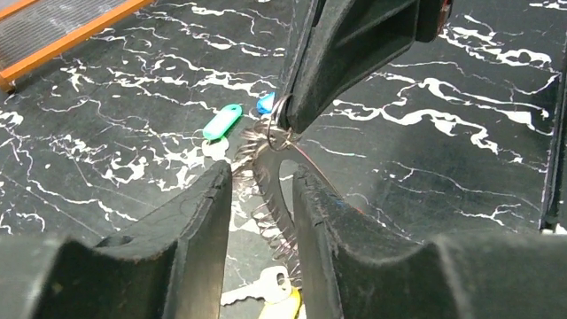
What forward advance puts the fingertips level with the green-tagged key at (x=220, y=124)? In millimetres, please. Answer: 155 mm.
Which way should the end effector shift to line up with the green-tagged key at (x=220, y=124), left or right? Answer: Left.
